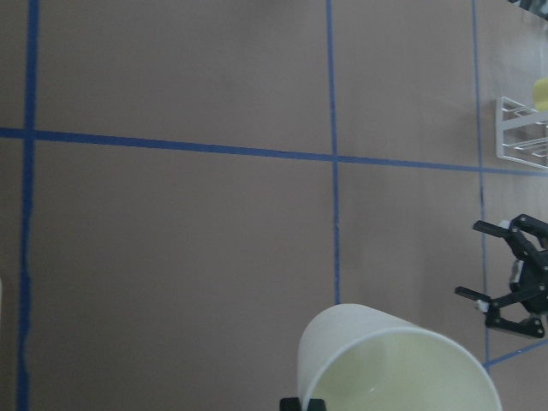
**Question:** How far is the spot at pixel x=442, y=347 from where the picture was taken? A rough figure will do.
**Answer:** around 22 cm

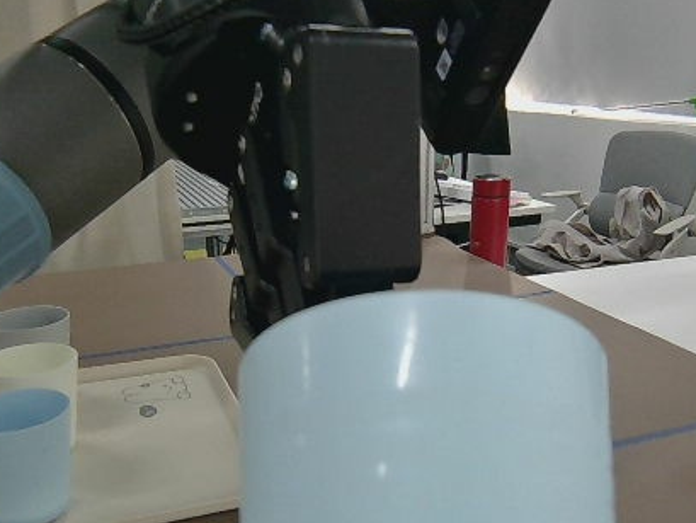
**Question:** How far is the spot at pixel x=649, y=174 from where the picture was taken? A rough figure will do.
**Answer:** around 308 cm

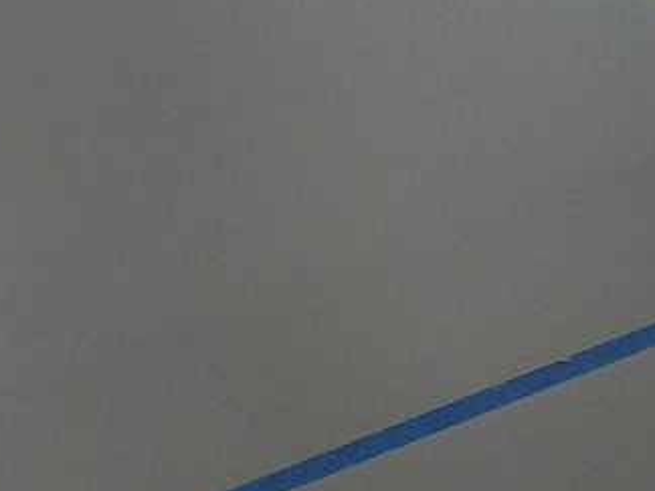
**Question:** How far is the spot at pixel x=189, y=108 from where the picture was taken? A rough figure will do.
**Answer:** around 47 cm

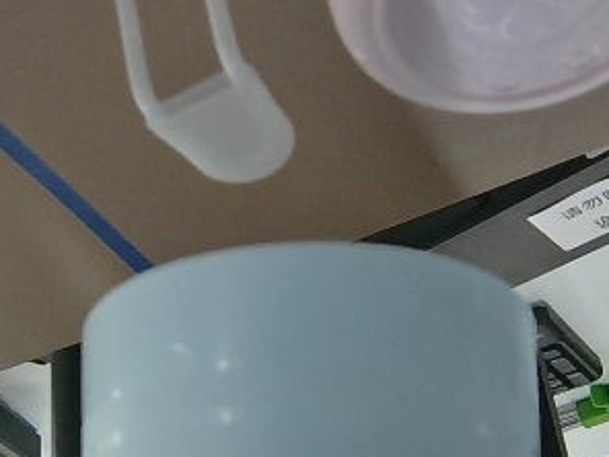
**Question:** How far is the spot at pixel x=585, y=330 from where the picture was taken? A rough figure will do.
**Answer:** around 80 cm

